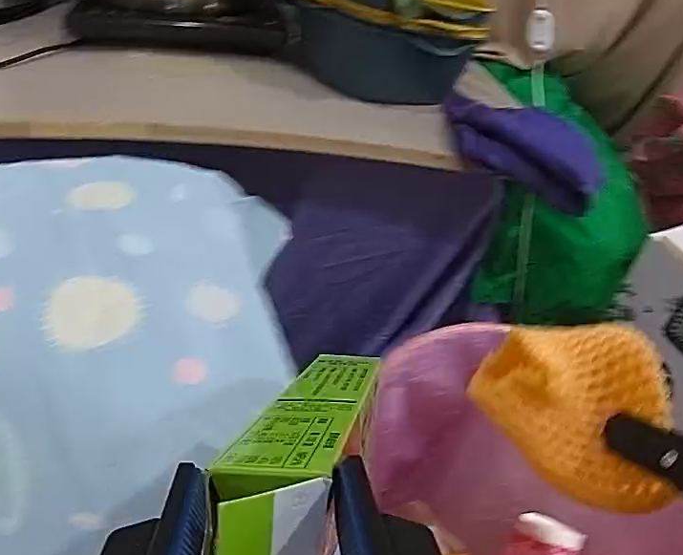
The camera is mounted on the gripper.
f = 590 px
Question: How far away from the viewer does point (515, 57) sit (centimetres)?
Answer: 95.7 centimeters.

Question: If I'm looking through this camera, how far away is point (263, 235) (centimetres)?
Answer: 58.2 centimeters.

Question: Which is the more distant of point (155, 158) and point (356, 537)?
Answer: Point (155, 158).

Question: At what distance from the camera does point (94, 79) appear (centimetres)?
Answer: 55.7 centimeters.

Question: Point (211, 132) nearer to the lens than point (434, 177)? Reply YES or NO.
Answer: YES.

